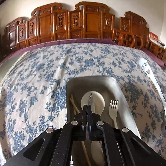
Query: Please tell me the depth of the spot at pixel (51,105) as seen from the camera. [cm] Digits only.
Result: 19.6
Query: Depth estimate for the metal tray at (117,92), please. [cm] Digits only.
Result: 18.0
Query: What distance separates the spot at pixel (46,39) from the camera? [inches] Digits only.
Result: 39.3
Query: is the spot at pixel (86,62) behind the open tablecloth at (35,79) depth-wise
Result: Yep.
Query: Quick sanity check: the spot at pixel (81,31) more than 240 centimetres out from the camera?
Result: Nope.
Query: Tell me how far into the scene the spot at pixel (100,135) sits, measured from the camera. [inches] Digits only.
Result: 2.5
